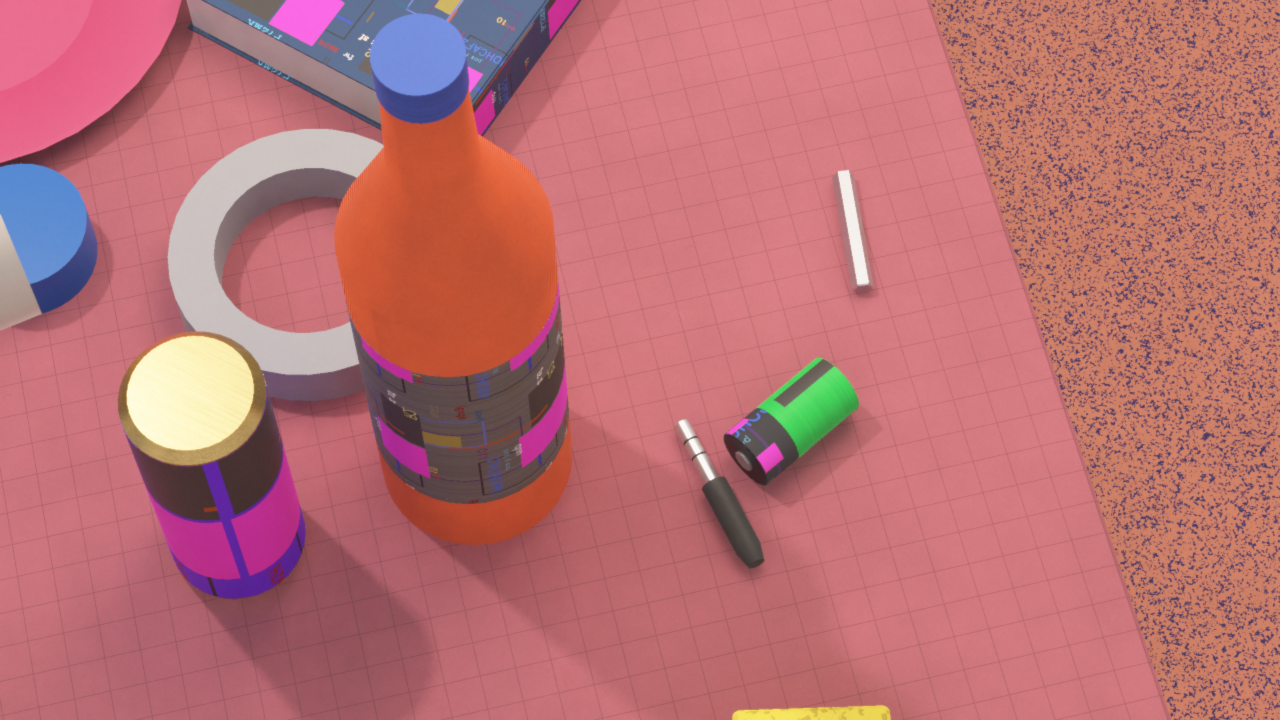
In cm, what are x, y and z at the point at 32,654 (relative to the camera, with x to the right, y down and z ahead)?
(-23.5, 11.4, 119.5)

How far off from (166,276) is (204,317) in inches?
1.77

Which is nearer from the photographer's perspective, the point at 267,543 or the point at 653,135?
the point at 267,543

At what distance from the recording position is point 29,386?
124.7 cm

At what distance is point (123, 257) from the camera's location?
1272 mm

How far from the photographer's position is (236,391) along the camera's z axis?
1095 mm

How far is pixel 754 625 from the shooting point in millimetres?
1196

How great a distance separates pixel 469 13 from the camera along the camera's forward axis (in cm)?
128.4

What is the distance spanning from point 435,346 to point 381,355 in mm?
32

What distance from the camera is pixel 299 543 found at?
1199 mm

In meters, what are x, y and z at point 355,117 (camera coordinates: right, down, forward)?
(-0.120, -0.102, 1.301)

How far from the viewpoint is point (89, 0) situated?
1324 mm

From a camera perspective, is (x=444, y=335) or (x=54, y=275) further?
(x=54, y=275)

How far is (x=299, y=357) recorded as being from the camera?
1224 mm

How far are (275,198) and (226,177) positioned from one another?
0.025 m

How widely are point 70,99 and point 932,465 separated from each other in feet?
1.285

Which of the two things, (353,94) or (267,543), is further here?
(353,94)

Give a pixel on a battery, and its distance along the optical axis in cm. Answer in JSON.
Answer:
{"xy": [791, 421], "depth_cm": 120.7}
